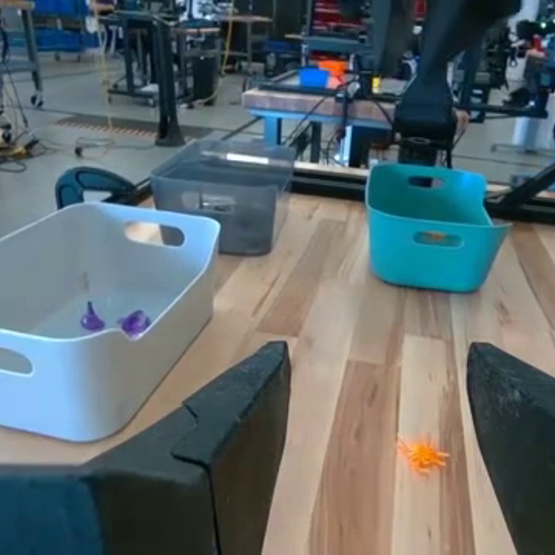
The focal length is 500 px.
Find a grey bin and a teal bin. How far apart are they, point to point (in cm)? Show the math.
Grey bin: at (219, 195), depth ≈ 52.1 cm
Teal bin: at (429, 232), depth ≈ 48.1 cm
Offset in the image plane ≈ 21.5 cm
Depth offset = 52.1 − 48.1 = 4.0 cm
Total distance = √(offset in the image plane² + depth offset²) = √(21.5² + 4.0²) = 21.9 cm
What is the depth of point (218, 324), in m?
0.435
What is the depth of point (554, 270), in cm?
59.0
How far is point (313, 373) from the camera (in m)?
0.384
